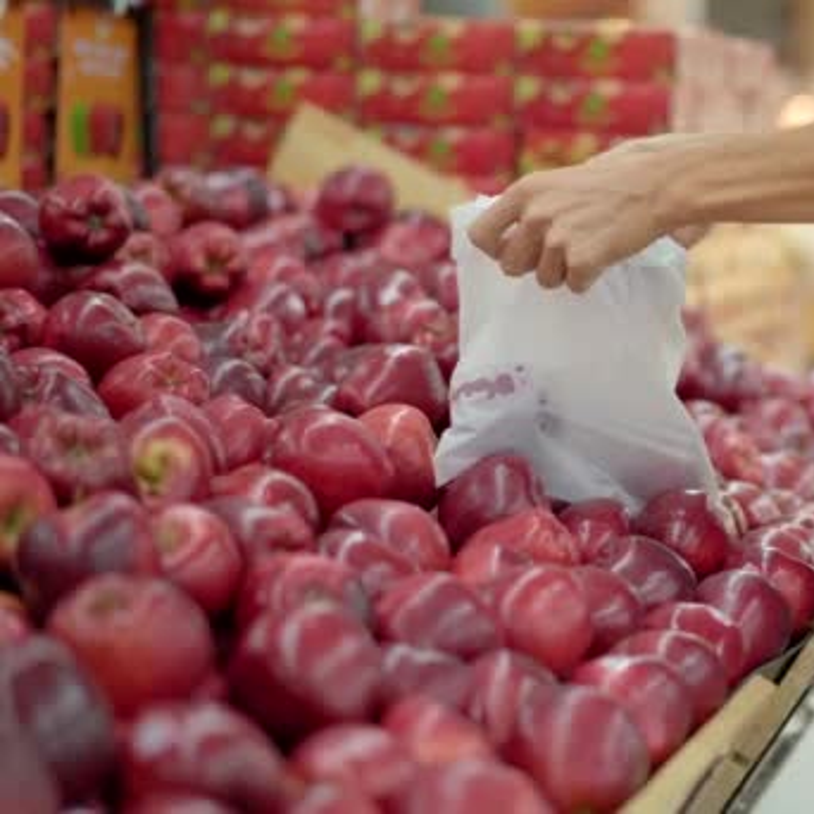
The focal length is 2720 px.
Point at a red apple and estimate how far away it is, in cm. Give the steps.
Pixel: (136, 639)
Edge pixels: (63, 600), (205, 674)
Size in the image = √((205 - 63)² + (674 - 600)²) = 160 px
Real size ≈ 8.5 cm
Distance from the camera = focal length · real size / size in the image = 2720 · 8.5 / 160 = 144.5 cm
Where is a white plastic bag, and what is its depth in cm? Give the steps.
Pixel: (574, 377)
Edge pixels: (453, 258), (715, 486)
Size in the image = √((715 - 453)² + (486 - 258)²) = 347 px
Real size ≈ 22.8 cm
Distance from the camera = focal length · real size / size in the image = 2720 · 22.8 / 347 = 178.7 cm
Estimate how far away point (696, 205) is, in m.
1.56
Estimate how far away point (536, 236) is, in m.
1.61
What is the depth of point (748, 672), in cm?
168.9
